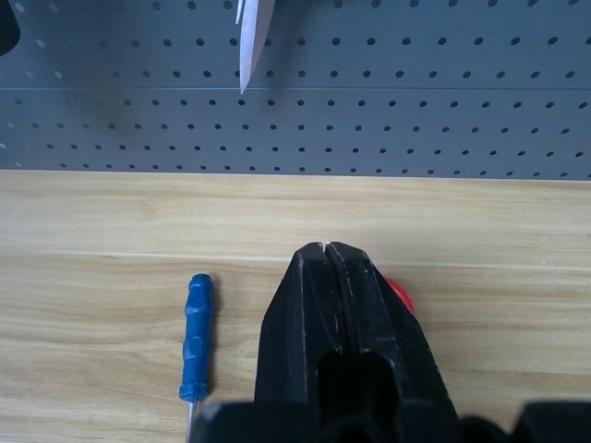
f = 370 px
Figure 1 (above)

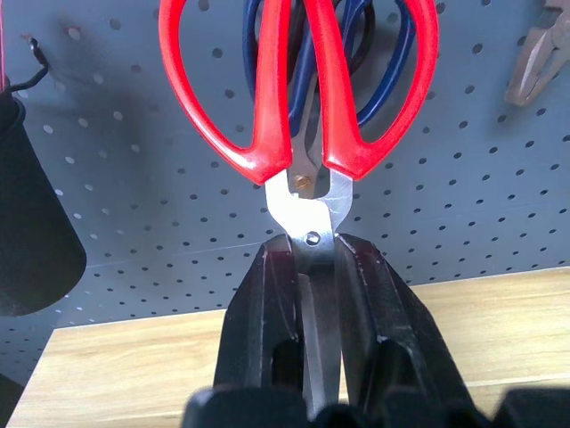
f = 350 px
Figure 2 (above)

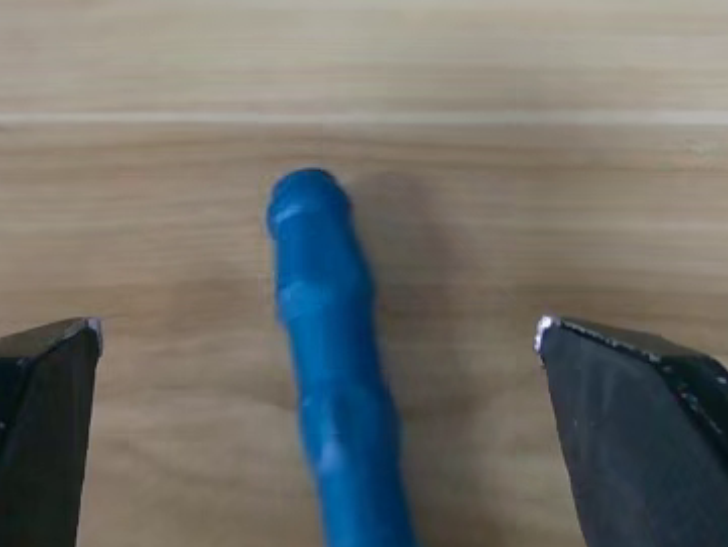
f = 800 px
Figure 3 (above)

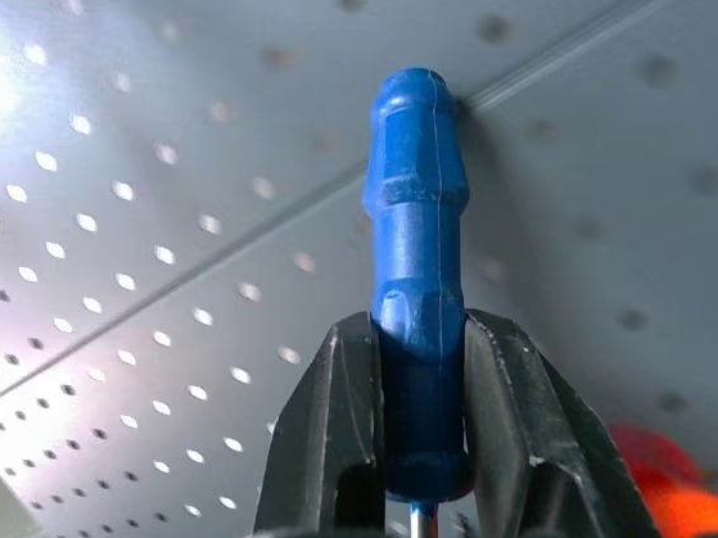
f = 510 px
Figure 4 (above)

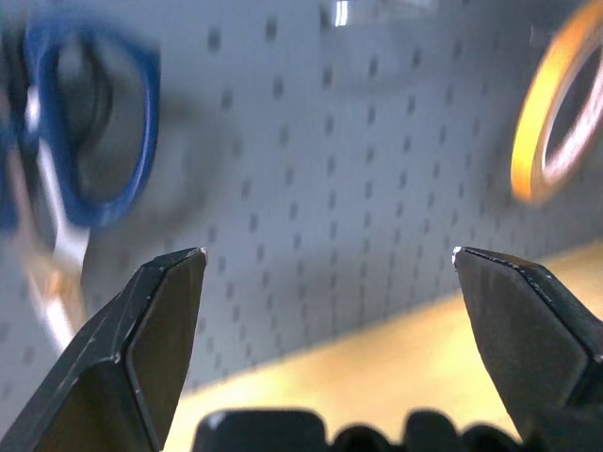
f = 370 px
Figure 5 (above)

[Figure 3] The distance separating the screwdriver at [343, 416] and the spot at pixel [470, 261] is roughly 1.8 inches.
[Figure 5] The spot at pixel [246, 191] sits 7.7 inches from the camera.
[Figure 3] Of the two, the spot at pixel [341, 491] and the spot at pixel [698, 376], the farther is the spot at pixel [341, 491].
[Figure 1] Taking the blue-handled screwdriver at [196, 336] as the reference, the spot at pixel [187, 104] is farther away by 2.2 inches.
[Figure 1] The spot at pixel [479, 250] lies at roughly 11.3 inches from the camera.
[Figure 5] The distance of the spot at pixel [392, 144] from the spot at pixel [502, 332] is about 6.0 inches.
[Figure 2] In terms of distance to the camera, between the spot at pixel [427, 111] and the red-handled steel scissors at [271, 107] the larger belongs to the spot at pixel [427, 111].
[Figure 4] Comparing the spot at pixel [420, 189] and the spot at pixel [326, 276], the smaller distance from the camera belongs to the spot at pixel [420, 189].
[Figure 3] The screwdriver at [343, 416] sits 5.2 inches from the camera.
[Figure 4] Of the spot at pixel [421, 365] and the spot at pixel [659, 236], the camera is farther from the spot at pixel [659, 236].
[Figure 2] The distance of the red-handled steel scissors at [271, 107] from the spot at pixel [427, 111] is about 6.2 inches.
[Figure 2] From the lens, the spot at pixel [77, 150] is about 9.2 inches away.
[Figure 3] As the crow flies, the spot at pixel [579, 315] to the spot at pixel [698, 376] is 2.9 inches.
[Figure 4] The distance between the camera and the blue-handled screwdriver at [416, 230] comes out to 3.7 inches.
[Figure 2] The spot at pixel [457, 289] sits 13.3 inches from the camera.
